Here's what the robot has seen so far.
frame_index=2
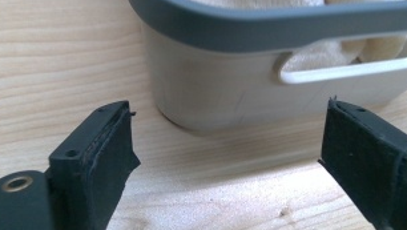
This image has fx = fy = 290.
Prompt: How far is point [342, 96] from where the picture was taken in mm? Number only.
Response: 160

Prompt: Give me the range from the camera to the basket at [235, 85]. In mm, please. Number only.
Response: 125

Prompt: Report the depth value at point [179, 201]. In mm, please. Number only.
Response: 146

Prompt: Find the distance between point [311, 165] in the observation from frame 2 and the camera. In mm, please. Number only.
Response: 166

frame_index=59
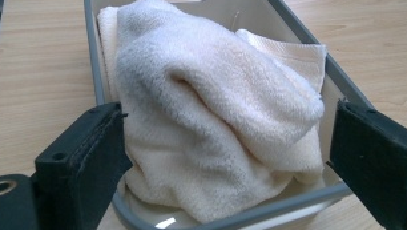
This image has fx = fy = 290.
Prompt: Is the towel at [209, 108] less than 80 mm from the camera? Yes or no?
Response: No

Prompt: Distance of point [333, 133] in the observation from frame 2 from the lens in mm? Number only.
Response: 96

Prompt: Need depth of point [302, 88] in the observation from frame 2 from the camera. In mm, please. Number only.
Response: 138

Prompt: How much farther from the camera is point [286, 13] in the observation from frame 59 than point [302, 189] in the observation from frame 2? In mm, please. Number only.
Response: 133

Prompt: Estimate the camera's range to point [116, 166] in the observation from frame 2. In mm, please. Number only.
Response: 86

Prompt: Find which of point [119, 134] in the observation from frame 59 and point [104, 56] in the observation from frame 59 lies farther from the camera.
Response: point [104, 56] in the observation from frame 59

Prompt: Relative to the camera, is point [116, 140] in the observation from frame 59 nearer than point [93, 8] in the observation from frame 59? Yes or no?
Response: Yes

